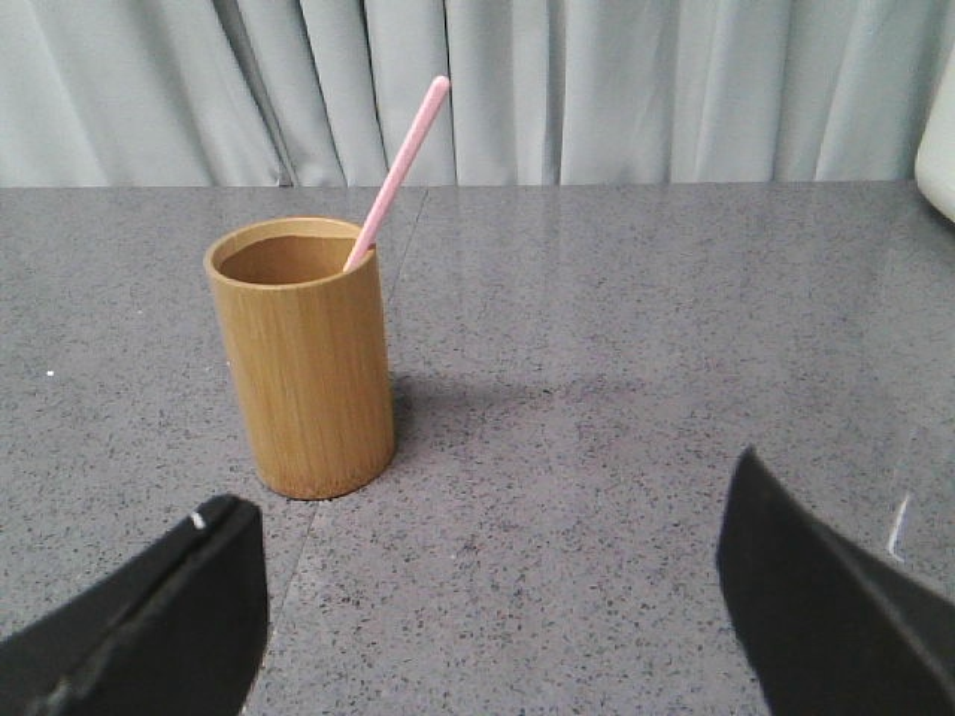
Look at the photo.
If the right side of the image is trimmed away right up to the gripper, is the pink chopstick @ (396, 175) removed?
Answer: no
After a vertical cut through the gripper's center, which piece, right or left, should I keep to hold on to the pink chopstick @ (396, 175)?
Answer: left
